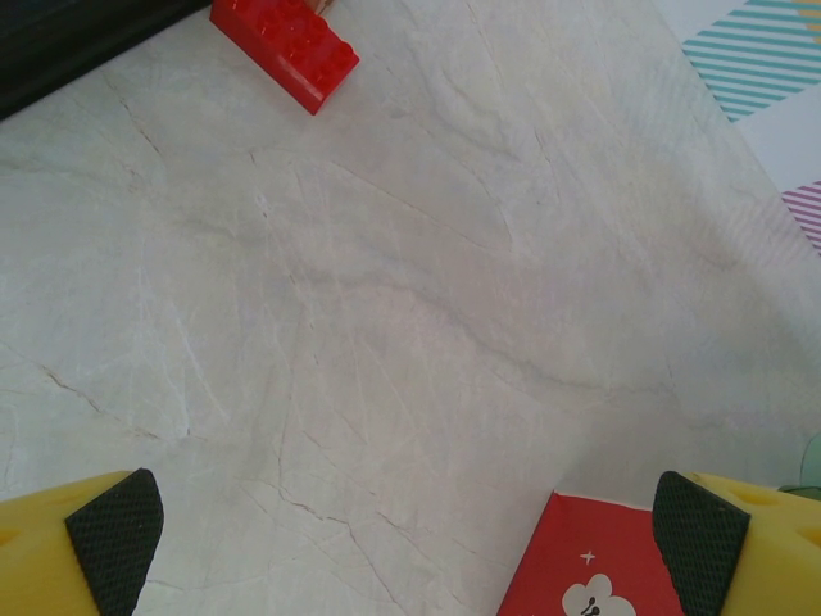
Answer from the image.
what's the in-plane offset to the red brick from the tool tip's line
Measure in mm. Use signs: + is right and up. -55, +85
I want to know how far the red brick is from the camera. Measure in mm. 232
